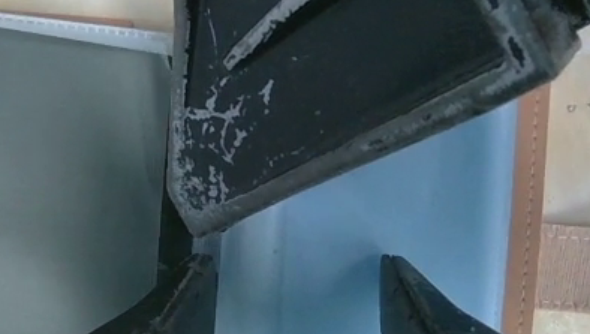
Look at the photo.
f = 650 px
Relative to the camera, the point at column 288, row 256 sits at a depth of 15 centimeters.
The camera sees the point at column 80, row 189 at a depth of 14 centimeters.
The distance separating the point at column 372, row 104 and the point at column 515, row 175 is roughly 8 centimeters.
The point at column 372, row 104 lies at roughly 9 centimeters from the camera.
The point at column 38, row 155 and the point at column 214, row 125 sit about 5 centimeters from each other.
From where the picture was taken, the point at column 38, row 155 is about 14 centimeters away.
The depth at the point at column 515, row 175 is 16 centimeters.
The direct distance between the point at column 577, row 101 and the point at column 288, row 256 works out to 8 centimeters.
